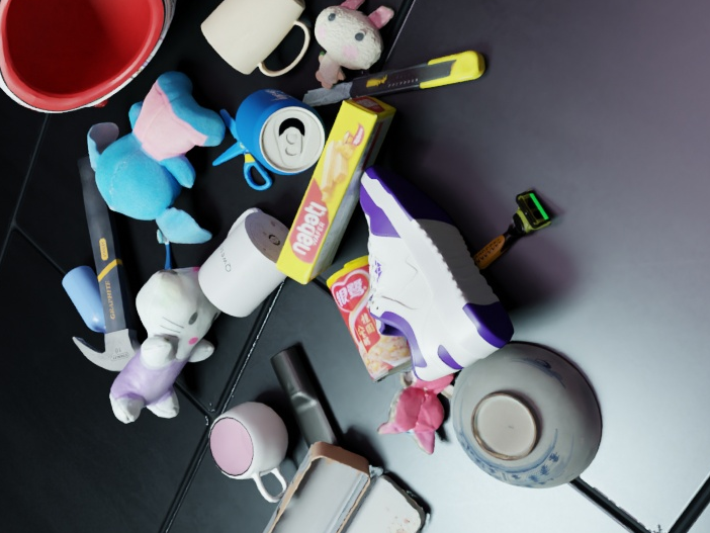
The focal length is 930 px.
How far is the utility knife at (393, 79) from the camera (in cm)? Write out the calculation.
Edge pixels: (305, 103), (485, 62)
Real span across the line of sight ≈ 20.0 cm
Span in pixels = sqrt((485 - 305)^2 + (103 - 62)^2) = 185 px
Depth = focal length * real span / span in pixels = 930 * 20.0 / 185 = 100.5 cm
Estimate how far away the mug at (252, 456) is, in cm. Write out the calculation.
Edge pixels: (265, 404), (265, 500)
Real span across the line of sight ≈ 11.5 cm
Span in pixels = 500 - 404 = 96 px
Depth = focal length * real span / span in pixels = 930 * 11.5 / 96 = 111.4 cm
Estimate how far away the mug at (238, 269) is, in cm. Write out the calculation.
Edge pixels: (280, 221), (215, 307)
Real span across the line of sight ≈ 12.9 cm
Span in pixels = sqrt((280 - 215)^2 + (307 - 221)^2) = 108 px
Depth = focal length * real span / span in pixels = 930 * 12.9 / 108 = 111.1 cm
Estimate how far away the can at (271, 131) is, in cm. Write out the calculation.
Edge pixels: (239, 105), (318, 158)
Real span across the line of sight ≈ 10.5 cm
Span in pixels = sqrt((318 - 239)^2 + (158 - 105)^2) = 95 px
Depth = focal length * real span / span in pixels = 930 * 10.5 / 95 = 102.8 cm
